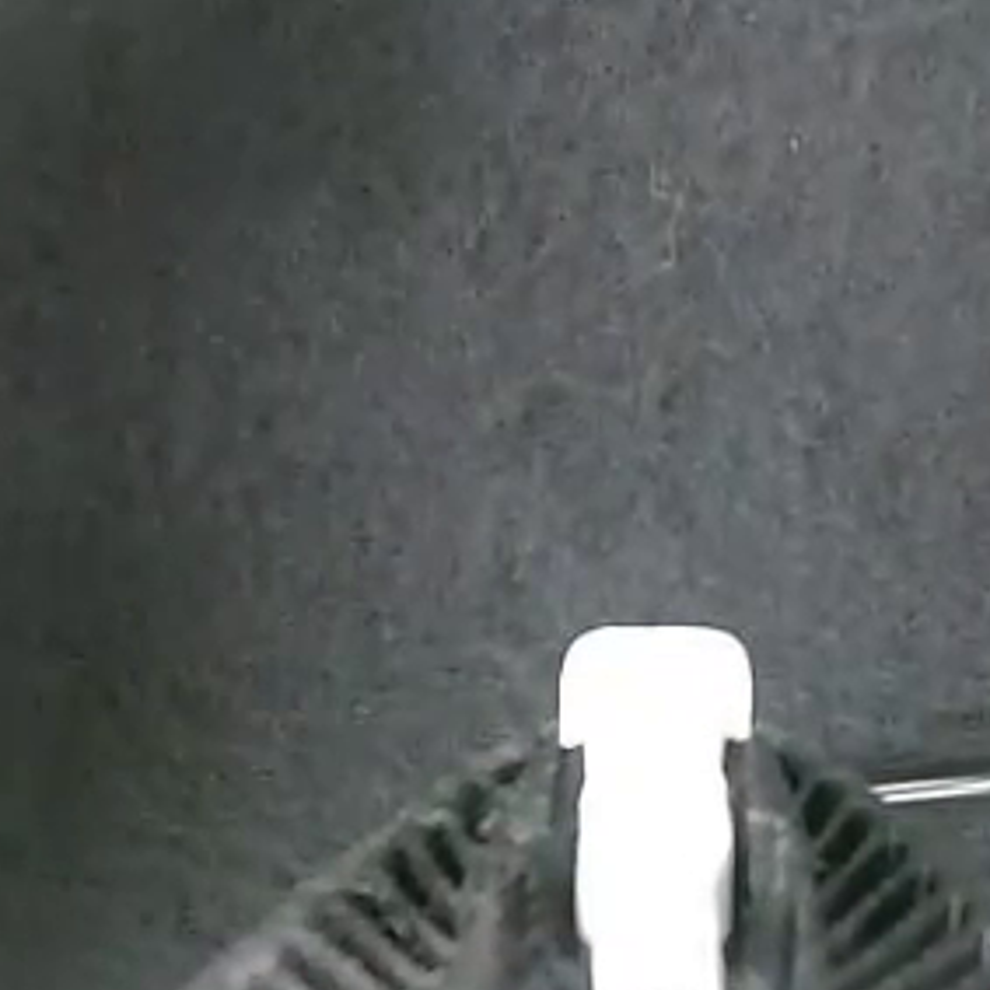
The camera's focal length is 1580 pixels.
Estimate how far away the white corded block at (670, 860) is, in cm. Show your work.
Physical size ≈ 1.2 cm
Edge pixels: (578, 860), (732, 860)
Size in pixels = 732 - 578 = 154 px
Depth = focal length × physical size / size in pixels = 1580 × 1.2 / 154 = 12.3 cm
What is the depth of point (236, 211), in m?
0.19
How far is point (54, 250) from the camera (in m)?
0.20
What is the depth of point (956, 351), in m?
0.19
